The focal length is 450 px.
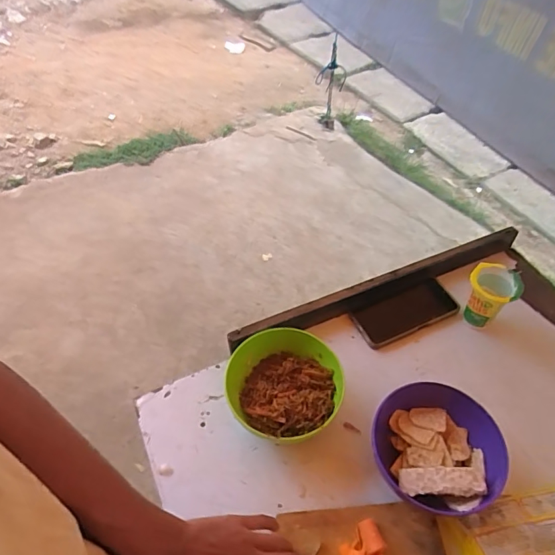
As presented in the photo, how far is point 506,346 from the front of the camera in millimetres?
702

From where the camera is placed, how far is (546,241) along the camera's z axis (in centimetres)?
226.0

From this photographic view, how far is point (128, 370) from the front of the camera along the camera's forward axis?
1529mm

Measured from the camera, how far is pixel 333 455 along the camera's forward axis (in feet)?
1.958

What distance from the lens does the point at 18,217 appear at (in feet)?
6.590

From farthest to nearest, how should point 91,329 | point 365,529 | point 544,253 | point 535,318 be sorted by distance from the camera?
point 544,253 > point 91,329 > point 535,318 > point 365,529

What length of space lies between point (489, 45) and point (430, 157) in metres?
1.656

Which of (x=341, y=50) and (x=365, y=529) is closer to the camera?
(x=365, y=529)

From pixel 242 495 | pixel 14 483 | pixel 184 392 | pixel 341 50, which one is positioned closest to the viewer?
pixel 14 483

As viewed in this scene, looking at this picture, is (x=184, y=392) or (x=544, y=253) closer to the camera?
(x=184, y=392)

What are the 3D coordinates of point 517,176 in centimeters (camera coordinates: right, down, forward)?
(136.5, -57.2, 257.2)

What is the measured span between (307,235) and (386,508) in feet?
4.915

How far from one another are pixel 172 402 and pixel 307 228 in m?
1.420

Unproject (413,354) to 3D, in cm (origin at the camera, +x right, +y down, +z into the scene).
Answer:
(20.6, 11.6, 68.7)

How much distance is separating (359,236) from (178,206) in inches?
32.50

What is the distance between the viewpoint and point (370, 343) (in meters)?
0.702

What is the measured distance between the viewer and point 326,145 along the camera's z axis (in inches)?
96.12

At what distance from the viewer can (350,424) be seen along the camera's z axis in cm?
61.9

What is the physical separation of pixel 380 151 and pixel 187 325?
155.5 cm

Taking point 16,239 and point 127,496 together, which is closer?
point 127,496

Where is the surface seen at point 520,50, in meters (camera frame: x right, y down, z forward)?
(0.527, -0.494, 0.982)

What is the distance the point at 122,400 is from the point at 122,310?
36.1cm

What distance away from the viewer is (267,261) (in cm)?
185.6
